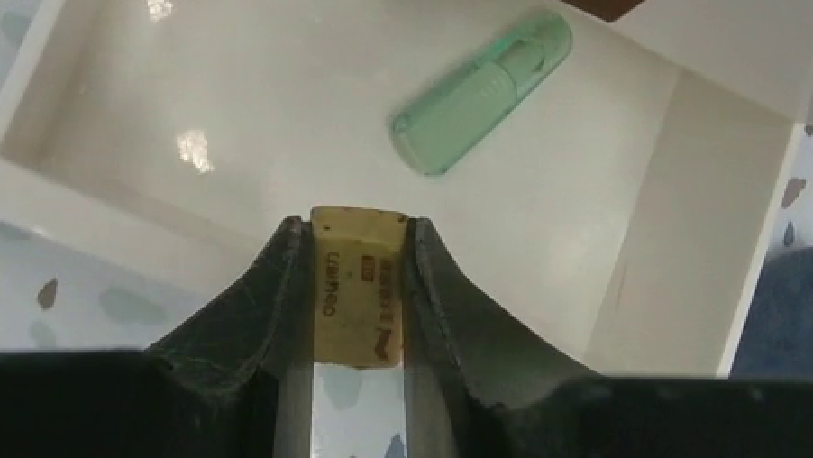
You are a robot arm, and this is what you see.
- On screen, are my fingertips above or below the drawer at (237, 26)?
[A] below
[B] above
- A
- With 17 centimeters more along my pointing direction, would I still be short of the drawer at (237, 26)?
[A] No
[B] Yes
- A
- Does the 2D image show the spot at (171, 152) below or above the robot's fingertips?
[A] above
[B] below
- A
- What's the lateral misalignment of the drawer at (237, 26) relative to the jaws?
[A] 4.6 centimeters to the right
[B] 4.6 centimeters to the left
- B
